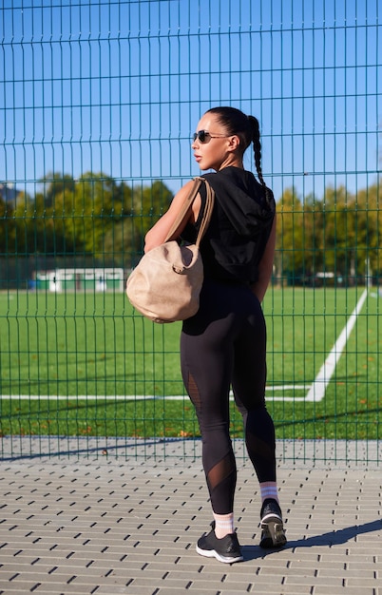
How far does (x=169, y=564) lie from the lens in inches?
184

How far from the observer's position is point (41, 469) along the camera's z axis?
23.6 ft

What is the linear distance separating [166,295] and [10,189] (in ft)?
17.0

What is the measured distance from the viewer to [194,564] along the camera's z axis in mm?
4680

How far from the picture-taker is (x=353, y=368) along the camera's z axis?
1586 centimetres

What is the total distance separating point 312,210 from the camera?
7043mm

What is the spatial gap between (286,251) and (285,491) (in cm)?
225

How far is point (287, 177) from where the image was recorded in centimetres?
707

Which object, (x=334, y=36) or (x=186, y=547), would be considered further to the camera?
(x=334, y=36)

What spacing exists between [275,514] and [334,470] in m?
2.32

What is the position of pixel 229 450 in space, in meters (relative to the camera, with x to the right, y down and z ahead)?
(0.18, 0.73, 4.60)

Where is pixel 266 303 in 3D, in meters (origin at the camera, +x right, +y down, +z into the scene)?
(2.58, 0.21, 32.81)

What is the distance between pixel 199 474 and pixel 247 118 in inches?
122

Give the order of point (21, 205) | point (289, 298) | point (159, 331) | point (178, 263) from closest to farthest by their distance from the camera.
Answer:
1. point (178, 263)
2. point (21, 205)
3. point (289, 298)
4. point (159, 331)

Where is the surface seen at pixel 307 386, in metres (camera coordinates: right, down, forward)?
(1.56, 1.19, 12.89)

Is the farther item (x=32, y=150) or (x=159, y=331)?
(x=159, y=331)

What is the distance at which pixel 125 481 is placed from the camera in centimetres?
674

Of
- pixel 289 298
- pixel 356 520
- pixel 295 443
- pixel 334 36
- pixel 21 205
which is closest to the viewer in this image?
pixel 356 520

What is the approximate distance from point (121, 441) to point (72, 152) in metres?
2.52

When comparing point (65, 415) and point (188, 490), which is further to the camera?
point (65, 415)

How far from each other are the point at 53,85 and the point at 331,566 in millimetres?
4325

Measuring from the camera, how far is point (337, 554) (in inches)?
190

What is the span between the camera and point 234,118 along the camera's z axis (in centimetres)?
466
